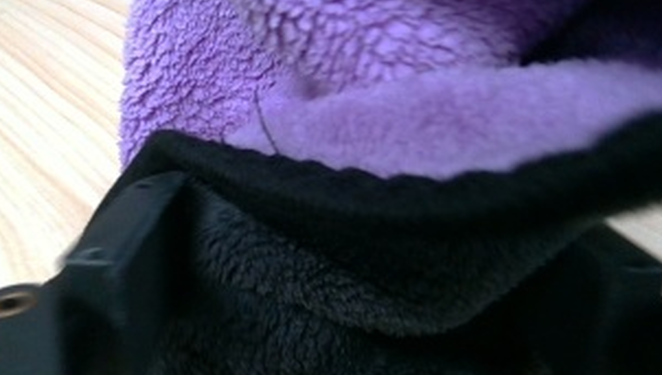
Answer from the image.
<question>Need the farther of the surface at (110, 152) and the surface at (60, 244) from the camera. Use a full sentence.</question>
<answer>Comparing how far the surface at (110, 152) and the surface at (60, 244) are from the camera, the farther is the surface at (110, 152).</answer>
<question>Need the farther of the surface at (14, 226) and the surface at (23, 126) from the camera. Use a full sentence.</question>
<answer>Comparing how far the surface at (14, 226) and the surface at (23, 126) are from the camera, the farther is the surface at (23, 126).</answer>
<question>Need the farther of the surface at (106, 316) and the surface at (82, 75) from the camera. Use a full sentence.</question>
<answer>Comparing how far the surface at (106, 316) and the surface at (82, 75) are from the camera, the farther is the surface at (82, 75).</answer>
